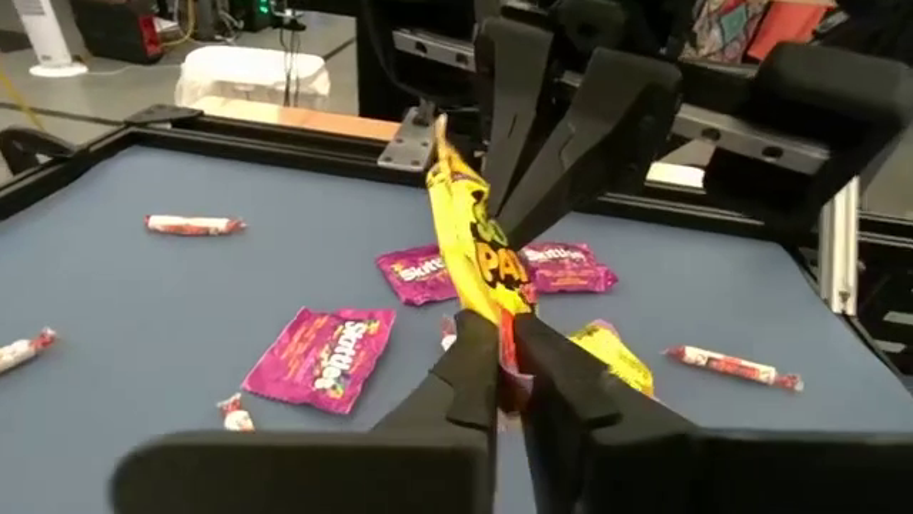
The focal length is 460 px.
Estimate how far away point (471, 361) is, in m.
0.08
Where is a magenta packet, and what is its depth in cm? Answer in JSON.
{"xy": [311, 370], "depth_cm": 29.1}
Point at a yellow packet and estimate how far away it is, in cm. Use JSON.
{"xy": [597, 337], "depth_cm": 31.1}
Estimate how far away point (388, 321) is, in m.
0.33
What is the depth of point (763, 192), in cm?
17.2
